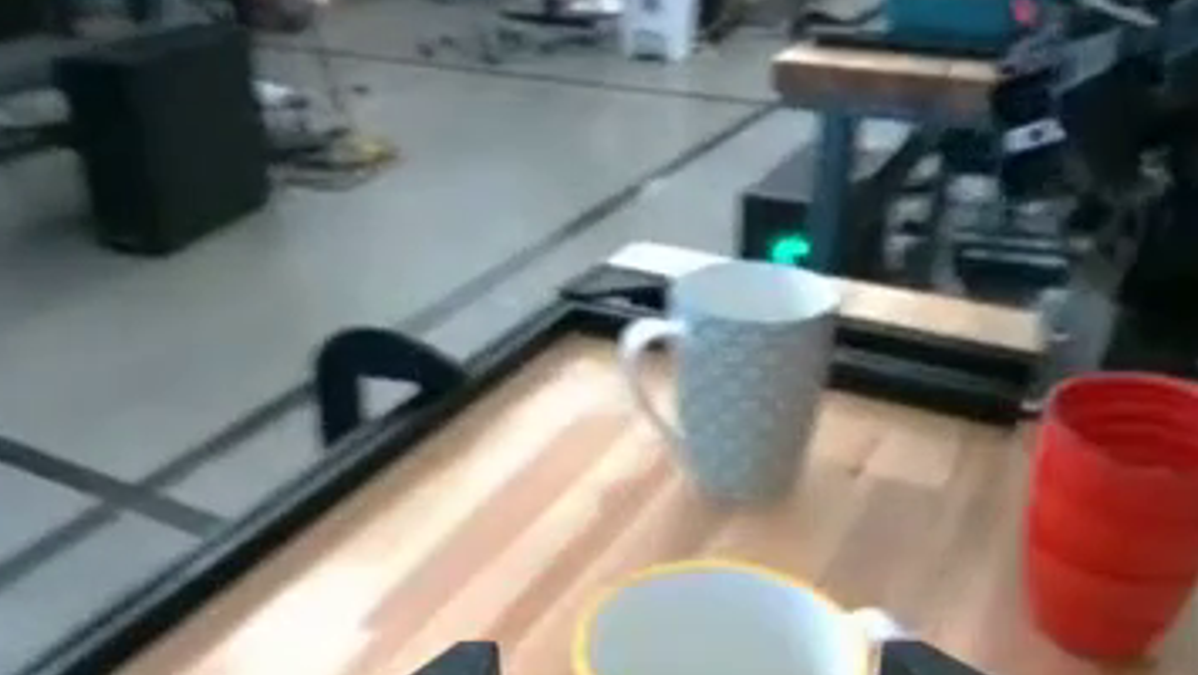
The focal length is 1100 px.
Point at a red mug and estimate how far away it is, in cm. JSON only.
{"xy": [1149, 494], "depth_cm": 41.1}
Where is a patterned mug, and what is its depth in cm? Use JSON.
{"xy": [720, 649], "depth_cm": 34.9}
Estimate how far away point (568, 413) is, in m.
0.66
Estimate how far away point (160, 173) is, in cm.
325.1
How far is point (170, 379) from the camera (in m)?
2.62
